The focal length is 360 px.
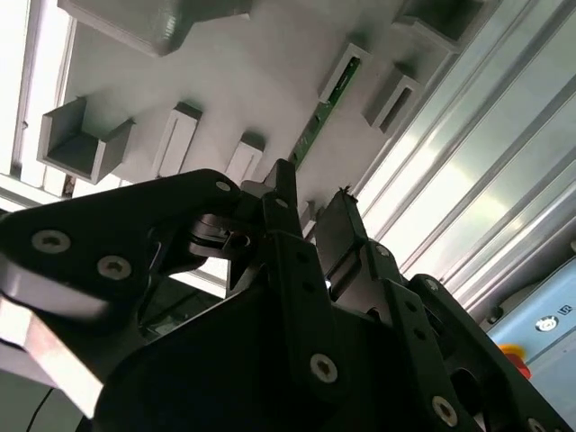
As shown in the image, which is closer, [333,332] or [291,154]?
[333,332]

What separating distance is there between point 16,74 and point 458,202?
0.33 metres

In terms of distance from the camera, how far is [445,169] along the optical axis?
0.854 ft

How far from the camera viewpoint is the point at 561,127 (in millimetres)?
240

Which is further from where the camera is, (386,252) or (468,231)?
(468,231)

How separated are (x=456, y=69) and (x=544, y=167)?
4.09 inches

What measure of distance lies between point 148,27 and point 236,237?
0.06 metres

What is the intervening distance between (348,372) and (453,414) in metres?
0.02

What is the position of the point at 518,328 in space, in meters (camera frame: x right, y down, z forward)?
(0.190, 0.093, 0.288)

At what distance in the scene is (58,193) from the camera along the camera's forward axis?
0.964 feet

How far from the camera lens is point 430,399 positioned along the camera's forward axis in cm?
6.7

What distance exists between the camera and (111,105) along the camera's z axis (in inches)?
9.39

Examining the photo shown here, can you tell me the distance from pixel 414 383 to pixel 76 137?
25.9cm

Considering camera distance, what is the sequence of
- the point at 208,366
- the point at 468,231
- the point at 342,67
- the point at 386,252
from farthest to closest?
1. the point at 468,231
2. the point at 342,67
3. the point at 386,252
4. the point at 208,366

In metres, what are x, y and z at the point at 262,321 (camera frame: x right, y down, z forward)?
(-0.005, 0.023, 0.076)

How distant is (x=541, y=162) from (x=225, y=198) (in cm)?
25.3

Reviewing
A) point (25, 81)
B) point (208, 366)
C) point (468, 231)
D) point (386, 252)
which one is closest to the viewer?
point (208, 366)

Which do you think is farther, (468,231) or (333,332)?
(468,231)

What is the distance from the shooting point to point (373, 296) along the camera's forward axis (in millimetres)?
101

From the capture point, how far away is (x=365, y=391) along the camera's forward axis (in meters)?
0.07

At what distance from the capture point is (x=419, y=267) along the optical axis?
0.31 meters

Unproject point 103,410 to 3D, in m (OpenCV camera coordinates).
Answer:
(-0.026, 0.028, 0.050)

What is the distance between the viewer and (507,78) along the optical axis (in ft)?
0.74
